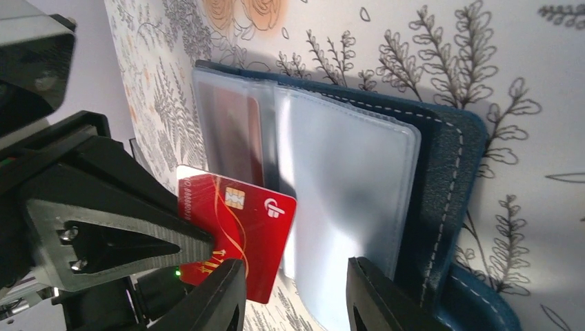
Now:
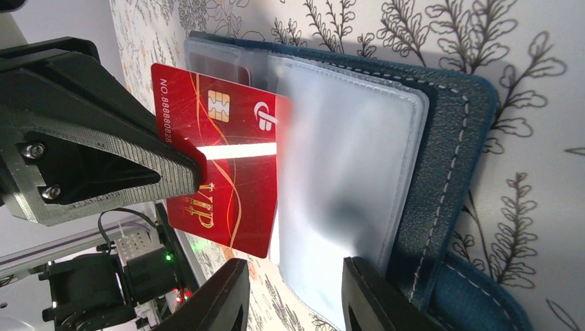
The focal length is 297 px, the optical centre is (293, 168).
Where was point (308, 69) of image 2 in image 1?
[312, 100]
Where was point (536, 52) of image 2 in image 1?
[515, 94]
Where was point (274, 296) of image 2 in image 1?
[287, 308]
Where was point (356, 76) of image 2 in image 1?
[355, 110]
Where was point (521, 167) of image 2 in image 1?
[511, 190]
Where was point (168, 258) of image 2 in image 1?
[178, 273]
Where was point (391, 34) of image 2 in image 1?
[389, 71]
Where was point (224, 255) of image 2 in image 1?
hidden
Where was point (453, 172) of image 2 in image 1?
[452, 193]
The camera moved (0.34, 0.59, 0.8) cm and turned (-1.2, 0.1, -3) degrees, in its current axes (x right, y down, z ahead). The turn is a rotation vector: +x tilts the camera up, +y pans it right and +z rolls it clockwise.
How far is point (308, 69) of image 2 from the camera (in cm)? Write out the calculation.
Same point in image 1: (312, 100)
Lens distortion: small
With the camera's turn undone = (312, 100) rotated by (1.2, -0.1, 3) degrees = (315, 95)
Shift in y = 95 - 69 = 26 px
Pixels from centre = 95 - 168 = -73 px
Depth = (focal length · move down - pixels from centre · move ahead) / shift = (297 · 0.59 - (-73) · 0.8) / 26 = (175.23 - (-58.4)) / 26 = 233.63 / 26 = 9.0 cm
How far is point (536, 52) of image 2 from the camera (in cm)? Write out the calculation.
Same point in image 1: (515, 94)
Lens distortion: small
With the camera's turn undone = (515, 94) rotated by (1.2, -0.1, 3) degrees = (519, 99)
Shift in y = 99 - 52 = 47 px
Pixels from centre = 99 - 168 = -69 px
Depth = (focal length · move down - pixels from centre · move ahead) / shift = (297 · 0.59 - (-69) · 0.8) / 47 = (175.23 - (-55.2)) / 47 = 230.43 / 47 = 4.9 cm
